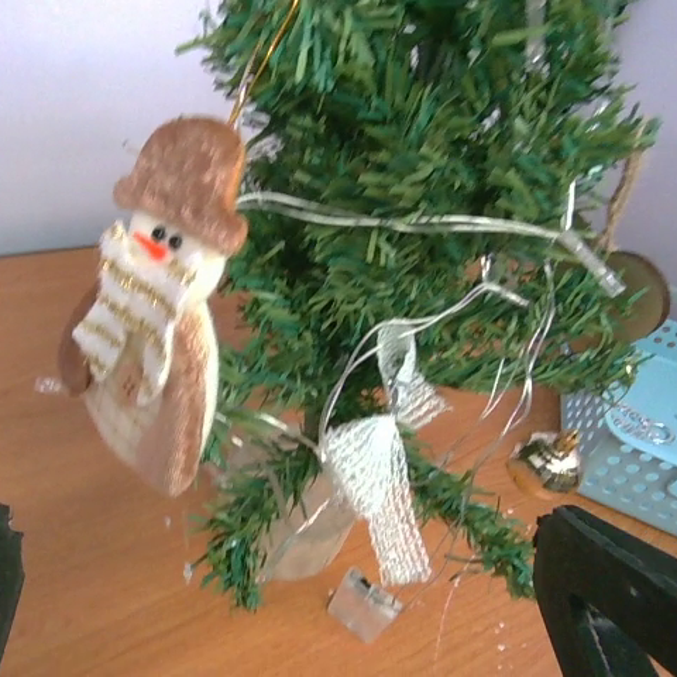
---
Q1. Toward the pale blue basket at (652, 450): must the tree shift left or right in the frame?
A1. right

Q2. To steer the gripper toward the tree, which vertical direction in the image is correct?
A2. up

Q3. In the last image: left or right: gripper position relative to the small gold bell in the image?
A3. left

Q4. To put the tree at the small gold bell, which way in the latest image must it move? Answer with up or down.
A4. down

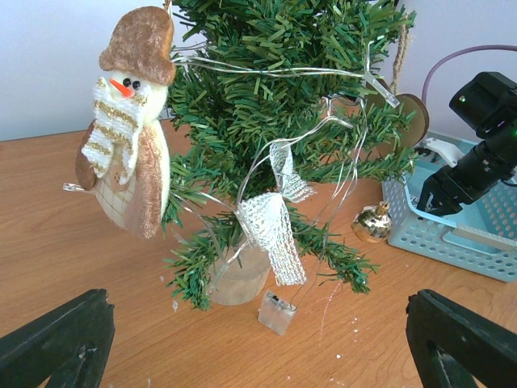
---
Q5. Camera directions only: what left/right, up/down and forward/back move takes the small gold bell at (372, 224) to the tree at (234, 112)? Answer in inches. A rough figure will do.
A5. left by 5 inches, up by 3 inches and back by 4 inches

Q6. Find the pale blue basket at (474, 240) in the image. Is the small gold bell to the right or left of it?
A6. left

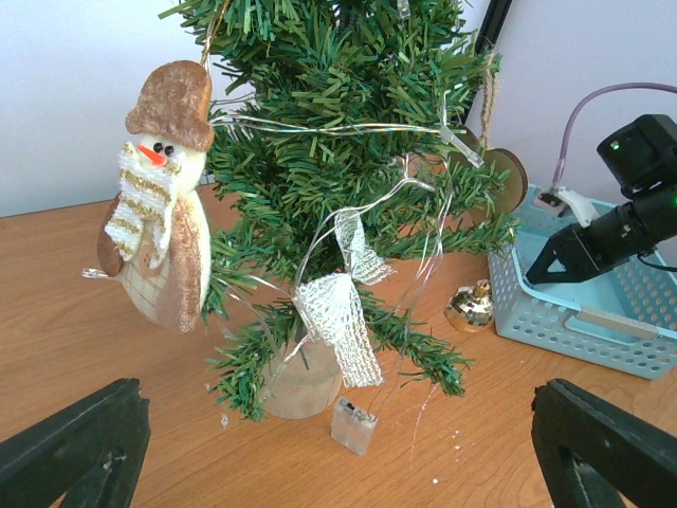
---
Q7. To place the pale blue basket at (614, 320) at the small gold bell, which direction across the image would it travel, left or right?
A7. left

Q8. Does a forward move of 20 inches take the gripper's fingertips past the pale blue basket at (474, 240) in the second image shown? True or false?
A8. true

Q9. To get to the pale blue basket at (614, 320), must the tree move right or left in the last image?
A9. right

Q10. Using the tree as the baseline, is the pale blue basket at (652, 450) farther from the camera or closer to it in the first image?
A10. farther

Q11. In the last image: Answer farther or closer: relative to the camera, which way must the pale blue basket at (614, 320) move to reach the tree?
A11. closer

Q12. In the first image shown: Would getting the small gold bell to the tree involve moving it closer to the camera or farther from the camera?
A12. closer

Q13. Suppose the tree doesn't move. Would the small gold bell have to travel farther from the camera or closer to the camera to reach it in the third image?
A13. closer

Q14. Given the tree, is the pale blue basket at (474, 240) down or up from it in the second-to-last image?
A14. down

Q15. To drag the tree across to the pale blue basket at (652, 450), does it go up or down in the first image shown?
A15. down

